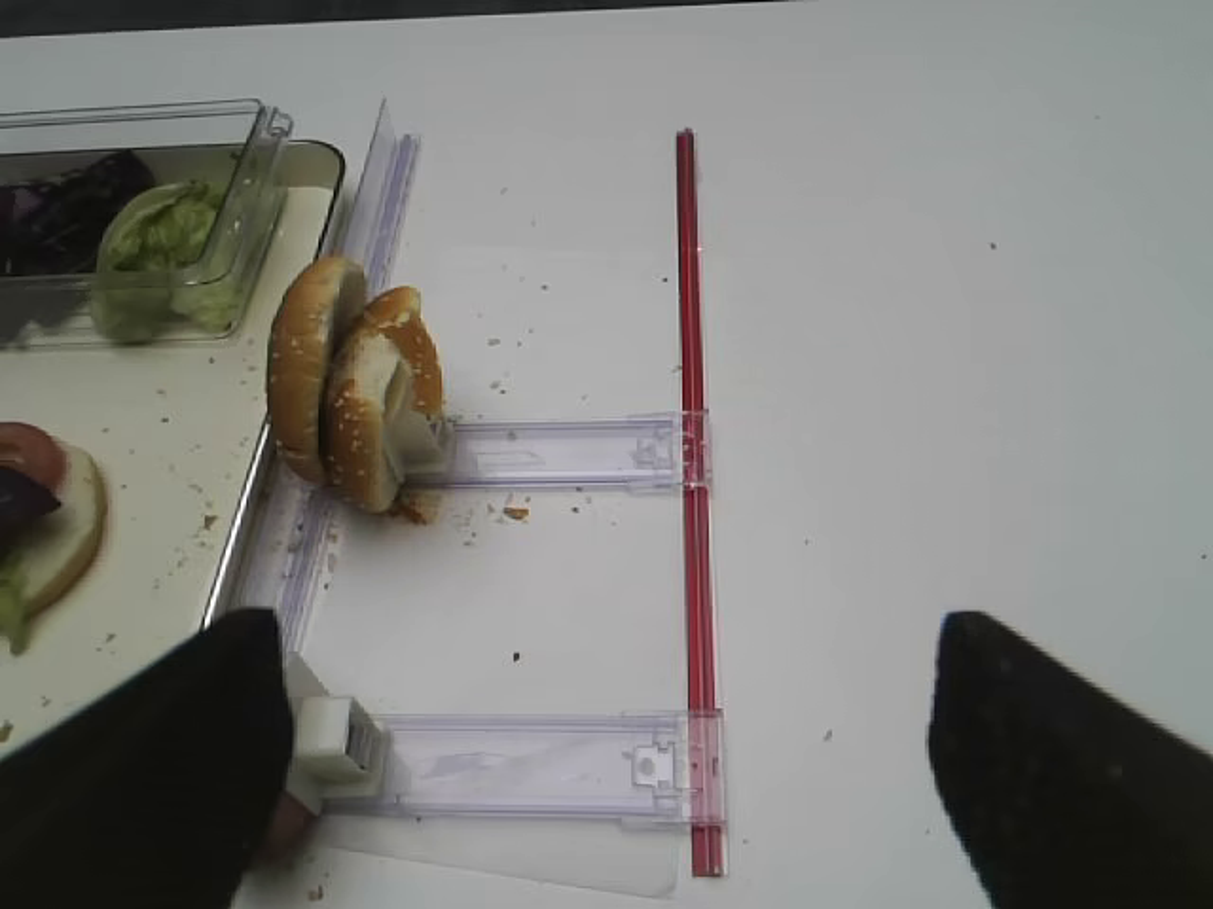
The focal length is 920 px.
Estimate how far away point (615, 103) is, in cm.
56.7
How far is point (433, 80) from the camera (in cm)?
59.3
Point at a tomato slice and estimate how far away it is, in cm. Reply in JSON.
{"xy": [31, 453], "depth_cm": 39.8}
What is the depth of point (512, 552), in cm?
38.6
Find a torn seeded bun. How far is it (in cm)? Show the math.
Position in the image: (326, 298)
Endpoints: (285, 461), (331, 258)
Size in pixels = √((331 − 285)² + (461 − 258)²) = 208 px
Actual size ≈ 8.1 cm
Depth = focal length × actual size / size in pixels = 920 × 8.1 / 208 = 35.8 cm
